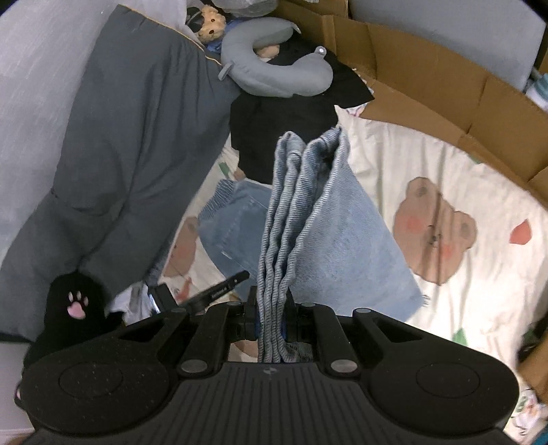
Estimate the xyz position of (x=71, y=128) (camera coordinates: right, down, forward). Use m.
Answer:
(-0.449, -0.231, 0.387)

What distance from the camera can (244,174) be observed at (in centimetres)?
66.5

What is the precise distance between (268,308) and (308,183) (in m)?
0.060

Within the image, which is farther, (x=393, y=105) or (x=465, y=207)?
(x=393, y=105)

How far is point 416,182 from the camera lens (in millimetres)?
497

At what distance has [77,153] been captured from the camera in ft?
1.411

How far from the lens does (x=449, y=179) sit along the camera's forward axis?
1.522 ft

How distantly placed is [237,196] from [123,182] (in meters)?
0.300

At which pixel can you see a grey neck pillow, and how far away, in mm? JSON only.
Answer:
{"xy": [274, 68], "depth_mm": 496}

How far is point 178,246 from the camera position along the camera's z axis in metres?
0.719

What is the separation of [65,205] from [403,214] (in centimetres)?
81.0

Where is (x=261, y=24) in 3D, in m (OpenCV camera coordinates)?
(-0.033, -0.551, 0.502)

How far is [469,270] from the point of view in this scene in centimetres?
40.9

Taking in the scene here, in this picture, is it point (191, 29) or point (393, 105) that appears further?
point (393, 105)

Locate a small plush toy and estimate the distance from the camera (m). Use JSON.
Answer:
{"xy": [209, 25], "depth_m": 0.468}

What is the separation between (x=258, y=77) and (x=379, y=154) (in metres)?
0.336

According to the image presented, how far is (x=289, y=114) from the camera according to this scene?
22.31 inches

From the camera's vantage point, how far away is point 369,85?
594 mm

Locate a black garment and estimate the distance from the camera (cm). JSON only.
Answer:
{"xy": [270, 136], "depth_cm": 60.3}

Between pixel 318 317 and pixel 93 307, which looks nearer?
pixel 318 317
